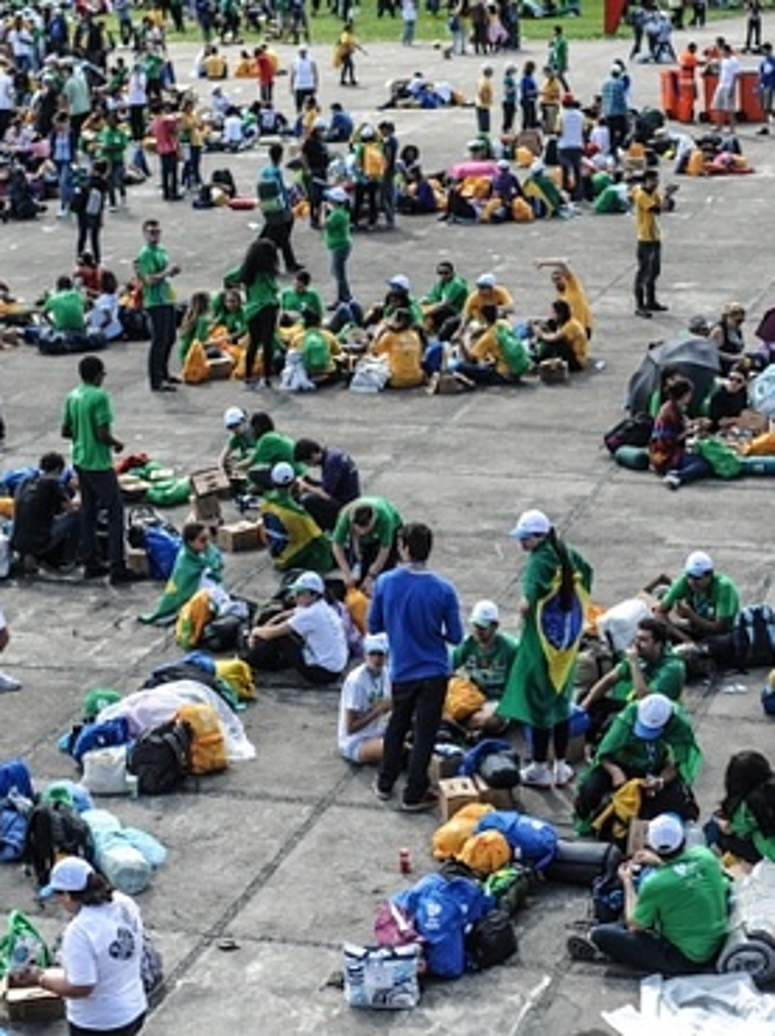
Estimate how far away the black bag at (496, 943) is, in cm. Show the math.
Edge pixels: (494, 910), (494, 967)
Physical span ≈ 29.6 cm
Span in pixels = 967 - 910 = 57 px
Focal length ≈ 2400 px
Depth = focal length × physical span / span in pixels = 2400 × 29.6 / 57 = 1246.3 cm
